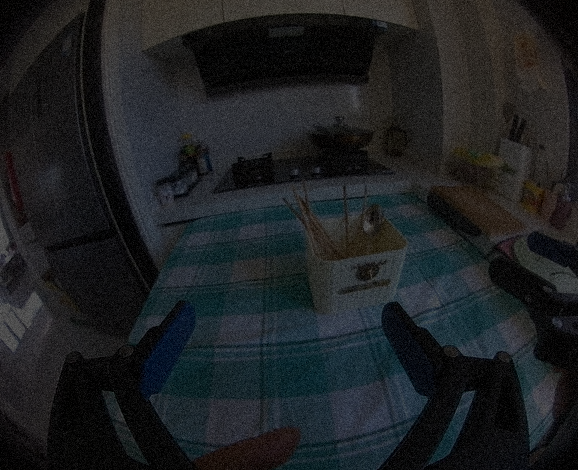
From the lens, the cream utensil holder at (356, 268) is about 0.32m away.
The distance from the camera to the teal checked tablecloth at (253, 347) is 0.33m.
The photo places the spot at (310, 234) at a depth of 0.38m.
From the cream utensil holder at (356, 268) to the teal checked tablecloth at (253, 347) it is 0.21m.
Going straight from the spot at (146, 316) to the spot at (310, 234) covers 0.39m.
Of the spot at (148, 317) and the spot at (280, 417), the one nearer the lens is the spot at (280, 417).
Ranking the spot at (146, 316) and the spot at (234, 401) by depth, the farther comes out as the spot at (146, 316).
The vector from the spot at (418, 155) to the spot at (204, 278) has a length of 1.13m.
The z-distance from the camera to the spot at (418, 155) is 0.96m.
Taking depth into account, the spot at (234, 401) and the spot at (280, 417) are 0.07m apart.
